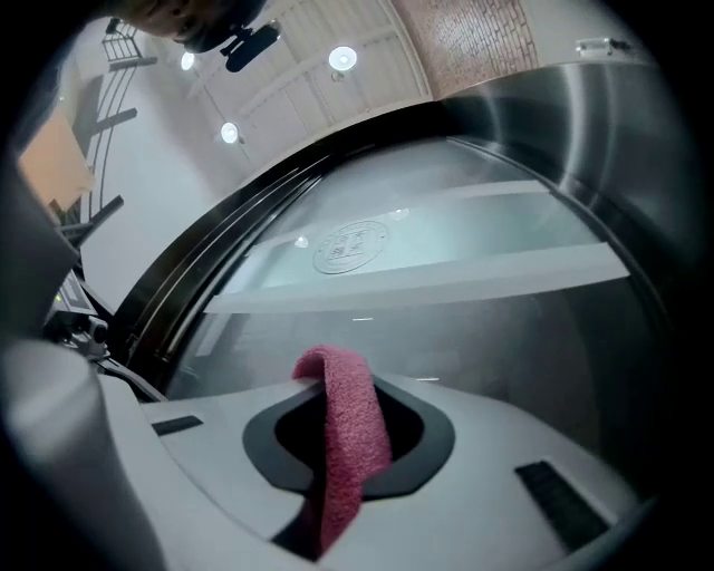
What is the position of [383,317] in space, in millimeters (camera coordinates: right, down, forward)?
(23, 27, 136)

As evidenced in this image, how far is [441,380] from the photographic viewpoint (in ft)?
0.314

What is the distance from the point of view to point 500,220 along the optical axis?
0.497 ft

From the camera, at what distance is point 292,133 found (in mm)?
3049

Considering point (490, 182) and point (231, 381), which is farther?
point (490, 182)

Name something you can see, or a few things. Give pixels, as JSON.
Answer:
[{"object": "glass", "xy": [469, 323]}, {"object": "cloth", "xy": [351, 429]}]

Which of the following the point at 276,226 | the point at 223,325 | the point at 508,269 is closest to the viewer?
the point at 508,269

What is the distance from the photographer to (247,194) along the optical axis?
1353mm

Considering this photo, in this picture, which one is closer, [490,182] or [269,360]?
[269,360]

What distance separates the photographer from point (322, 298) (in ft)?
0.591

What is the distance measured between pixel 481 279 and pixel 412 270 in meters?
0.062

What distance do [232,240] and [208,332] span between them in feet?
0.790

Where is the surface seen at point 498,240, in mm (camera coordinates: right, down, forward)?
(145, -45, 137)

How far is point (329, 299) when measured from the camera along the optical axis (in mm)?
175

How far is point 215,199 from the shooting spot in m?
3.373

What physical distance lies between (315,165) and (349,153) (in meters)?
0.459

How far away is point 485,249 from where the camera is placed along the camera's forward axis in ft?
0.449

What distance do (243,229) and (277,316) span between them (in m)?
0.348
